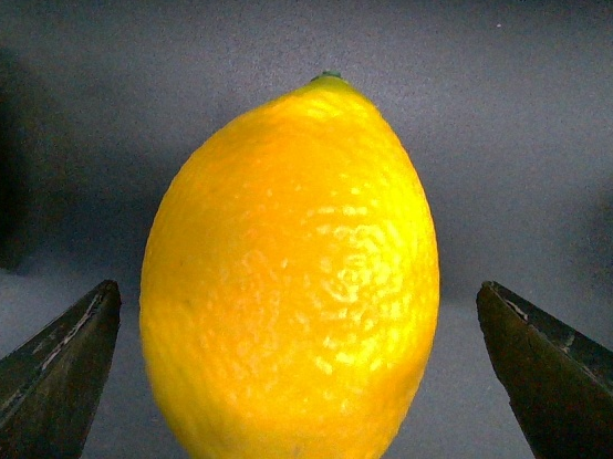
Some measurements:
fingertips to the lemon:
2 mm to the left, 26 mm up and 22 mm back
